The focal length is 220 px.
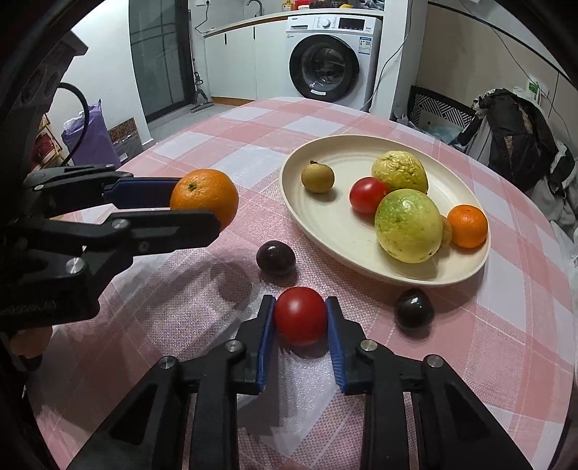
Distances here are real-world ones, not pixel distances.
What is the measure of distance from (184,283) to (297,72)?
158.9cm

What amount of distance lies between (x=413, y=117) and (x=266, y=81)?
1284mm

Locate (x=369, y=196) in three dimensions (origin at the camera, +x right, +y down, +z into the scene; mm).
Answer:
(52, -40, 154)

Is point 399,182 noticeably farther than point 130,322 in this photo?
Yes

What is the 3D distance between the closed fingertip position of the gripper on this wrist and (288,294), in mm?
26

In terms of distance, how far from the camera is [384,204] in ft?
0.44

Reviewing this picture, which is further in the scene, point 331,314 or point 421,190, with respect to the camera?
point 421,190

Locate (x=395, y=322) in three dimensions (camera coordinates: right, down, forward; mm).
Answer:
(59, 44, 123)

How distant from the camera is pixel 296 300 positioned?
0.10 m

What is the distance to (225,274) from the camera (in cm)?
14.4

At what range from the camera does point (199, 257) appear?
0.15m

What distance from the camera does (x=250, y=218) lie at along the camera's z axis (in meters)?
0.18

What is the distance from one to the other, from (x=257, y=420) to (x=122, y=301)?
129 millimetres

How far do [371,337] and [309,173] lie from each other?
13.2 centimetres

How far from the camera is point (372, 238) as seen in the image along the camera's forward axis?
0.16m

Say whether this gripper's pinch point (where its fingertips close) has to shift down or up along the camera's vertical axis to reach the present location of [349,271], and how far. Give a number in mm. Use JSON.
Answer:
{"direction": "up", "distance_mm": 23}

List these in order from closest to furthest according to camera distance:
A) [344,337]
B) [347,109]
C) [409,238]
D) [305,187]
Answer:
[344,337] → [409,238] → [305,187] → [347,109]

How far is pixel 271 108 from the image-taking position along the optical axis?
0.38 metres

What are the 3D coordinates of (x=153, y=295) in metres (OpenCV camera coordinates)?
(-0.104, 0.032, 0.131)

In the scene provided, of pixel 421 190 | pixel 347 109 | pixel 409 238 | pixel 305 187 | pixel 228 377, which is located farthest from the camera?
pixel 347 109

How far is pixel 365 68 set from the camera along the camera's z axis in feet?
2.96

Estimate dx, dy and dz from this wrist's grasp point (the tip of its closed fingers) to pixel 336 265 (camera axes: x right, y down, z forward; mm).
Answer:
(24, -27, 20)

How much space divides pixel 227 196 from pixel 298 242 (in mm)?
70

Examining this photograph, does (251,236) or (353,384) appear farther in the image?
(251,236)

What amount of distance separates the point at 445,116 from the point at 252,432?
1927 mm

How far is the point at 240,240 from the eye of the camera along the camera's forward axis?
164 mm

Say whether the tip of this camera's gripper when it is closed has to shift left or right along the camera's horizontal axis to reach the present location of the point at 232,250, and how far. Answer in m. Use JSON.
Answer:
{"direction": "left", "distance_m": 0.050}
